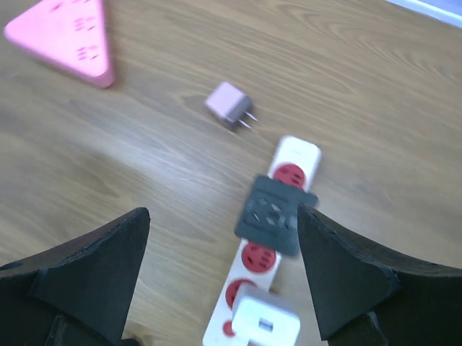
**Would a robot be mistaken if it reported that the white power strip located at (300, 153) appears right of the pink triangular power strip located at (61, 32) in the camera image?**
no

**Should a rope on the pink triangular power strip located at (61, 32) be pulled rightwards to centre it in the frame?**
yes

**Treating the picture as a map oriented with north at the top, which is further south: the white power strip located at (300, 153) or the pink triangular power strip located at (61, 32)?**
the white power strip

**After mirroring the image left-to-right, would the plug located at (228, 104) sit to the left or right of the white power strip located at (300, 153)?**
right

**In a depth map from this camera where larger values mean farther, would the white charger located at (265, 320) have a larger value than the pink triangular power strip located at (61, 32)?**
no

